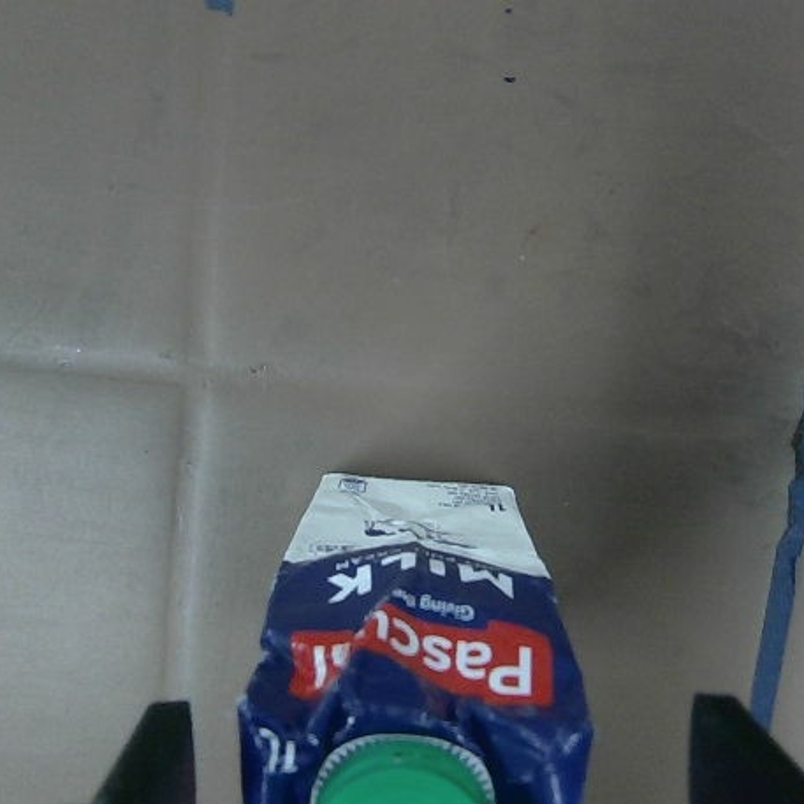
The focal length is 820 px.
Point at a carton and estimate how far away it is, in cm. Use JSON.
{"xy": [417, 704], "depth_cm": 14.4}
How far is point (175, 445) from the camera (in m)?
0.323
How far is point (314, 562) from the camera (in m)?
0.210
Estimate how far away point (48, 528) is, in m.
0.330
